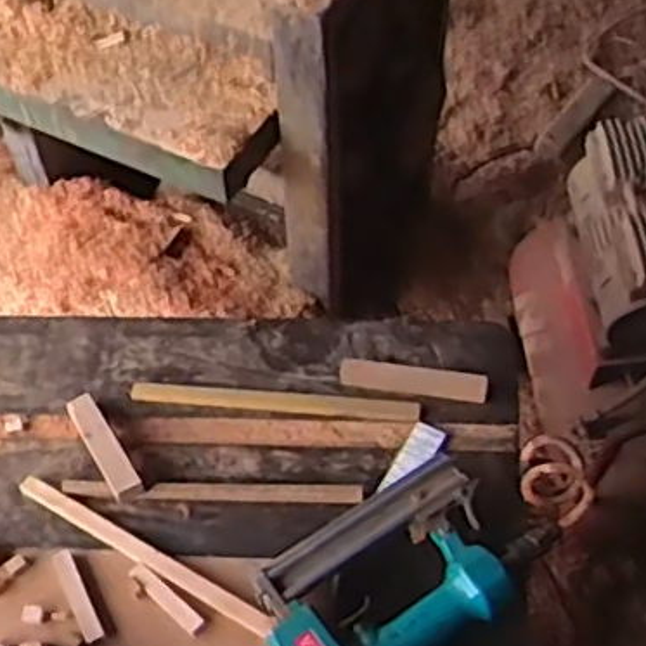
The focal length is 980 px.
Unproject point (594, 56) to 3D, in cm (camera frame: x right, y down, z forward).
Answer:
(67.7, -66.2, 250.1)

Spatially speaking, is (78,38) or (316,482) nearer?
(316,482)

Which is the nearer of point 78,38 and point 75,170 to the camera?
point 78,38

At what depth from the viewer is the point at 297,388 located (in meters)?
0.960

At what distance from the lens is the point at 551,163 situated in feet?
6.656

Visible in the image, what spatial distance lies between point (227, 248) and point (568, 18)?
1356mm

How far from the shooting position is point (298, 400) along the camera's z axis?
3.117 ft

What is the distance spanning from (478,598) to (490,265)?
1183 millimetres

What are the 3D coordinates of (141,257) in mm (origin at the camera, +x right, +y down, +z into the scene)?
(-308, -111, 1664)

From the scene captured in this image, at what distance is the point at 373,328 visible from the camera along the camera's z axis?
0.991 meters

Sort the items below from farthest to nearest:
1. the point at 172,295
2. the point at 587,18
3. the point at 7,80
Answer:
the point at 587,18, the point at 172,295, the point at 7,80

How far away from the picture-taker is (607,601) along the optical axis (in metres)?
1.452

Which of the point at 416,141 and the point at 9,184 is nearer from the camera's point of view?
the point at 416,141

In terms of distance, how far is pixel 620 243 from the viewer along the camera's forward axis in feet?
4.147

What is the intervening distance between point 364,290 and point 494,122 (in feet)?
2.191

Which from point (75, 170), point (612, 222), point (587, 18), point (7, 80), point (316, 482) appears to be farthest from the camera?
point (587, 18)

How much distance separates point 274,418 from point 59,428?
0.211m

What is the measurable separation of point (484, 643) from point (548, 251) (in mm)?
906

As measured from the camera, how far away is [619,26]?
2.527 m

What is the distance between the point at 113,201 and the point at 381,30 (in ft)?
2.036

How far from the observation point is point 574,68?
94.62 inches

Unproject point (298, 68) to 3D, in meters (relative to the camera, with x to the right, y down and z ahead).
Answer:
(-0.032, -0.330, 1.297)

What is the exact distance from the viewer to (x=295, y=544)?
0.851 metres
